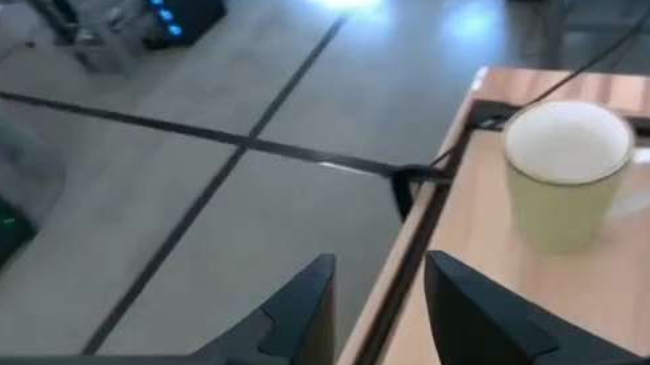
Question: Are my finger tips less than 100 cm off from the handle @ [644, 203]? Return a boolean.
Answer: true

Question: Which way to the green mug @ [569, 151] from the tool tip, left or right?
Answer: right

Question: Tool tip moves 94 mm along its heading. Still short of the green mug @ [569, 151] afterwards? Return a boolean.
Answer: true

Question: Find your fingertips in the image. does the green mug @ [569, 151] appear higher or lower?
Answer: higher

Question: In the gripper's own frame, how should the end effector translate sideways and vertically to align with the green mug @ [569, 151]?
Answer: right 16.6 cm, then down 2.5 cm

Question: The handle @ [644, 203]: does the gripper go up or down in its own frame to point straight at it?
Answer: down

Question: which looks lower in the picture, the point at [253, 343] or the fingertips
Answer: the point at [253, 343]

